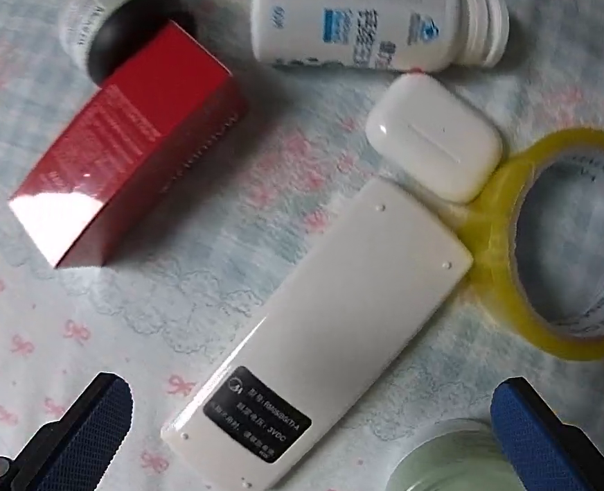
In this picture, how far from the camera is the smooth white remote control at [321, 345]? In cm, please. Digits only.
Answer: 16.0
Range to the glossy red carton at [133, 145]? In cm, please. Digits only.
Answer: 13.6
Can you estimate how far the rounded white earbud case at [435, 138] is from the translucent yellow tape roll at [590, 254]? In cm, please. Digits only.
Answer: 8.5
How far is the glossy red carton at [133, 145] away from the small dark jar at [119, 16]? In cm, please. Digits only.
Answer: 5.6
